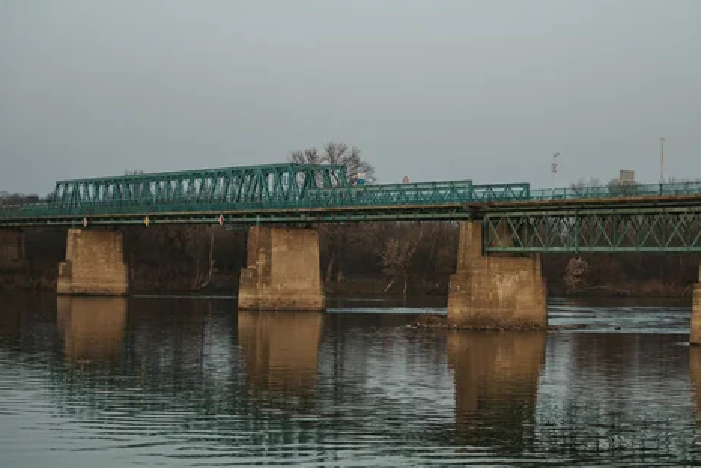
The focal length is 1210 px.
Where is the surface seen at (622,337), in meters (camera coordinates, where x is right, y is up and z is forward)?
(15.56, -5.95, 69.16)

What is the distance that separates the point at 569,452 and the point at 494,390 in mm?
12855

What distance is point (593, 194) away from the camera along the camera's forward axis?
69298 millimetres

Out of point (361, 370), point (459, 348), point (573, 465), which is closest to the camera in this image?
point (573, 465)

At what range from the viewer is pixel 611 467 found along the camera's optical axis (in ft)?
90.6

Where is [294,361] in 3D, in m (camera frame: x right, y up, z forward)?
(-2.44, -5.54, 52.48)

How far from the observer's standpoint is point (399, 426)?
33.3 metres

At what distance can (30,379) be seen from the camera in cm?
4310

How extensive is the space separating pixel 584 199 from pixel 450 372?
23.8 meters

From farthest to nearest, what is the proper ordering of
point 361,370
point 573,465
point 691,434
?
point 361,370, point 691,434, point 573,465

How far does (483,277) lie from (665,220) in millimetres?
11765

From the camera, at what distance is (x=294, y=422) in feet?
111

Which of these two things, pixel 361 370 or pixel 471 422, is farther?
pixel 361 370

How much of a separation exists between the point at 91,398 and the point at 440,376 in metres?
14.4

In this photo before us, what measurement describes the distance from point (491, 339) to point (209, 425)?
35.6m

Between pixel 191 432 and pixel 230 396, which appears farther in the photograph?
pixel 230 396

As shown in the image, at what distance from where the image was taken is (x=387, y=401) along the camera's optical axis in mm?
39206

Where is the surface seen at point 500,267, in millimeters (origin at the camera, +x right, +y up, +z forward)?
(9088, -2010, 73415)

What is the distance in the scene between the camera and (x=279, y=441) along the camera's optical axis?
99.4 feet

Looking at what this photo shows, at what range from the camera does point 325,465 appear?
1072 inches

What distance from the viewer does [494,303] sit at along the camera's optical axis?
73.4 metres

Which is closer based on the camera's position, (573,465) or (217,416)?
(573,465)

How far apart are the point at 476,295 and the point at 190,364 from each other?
27.5 m
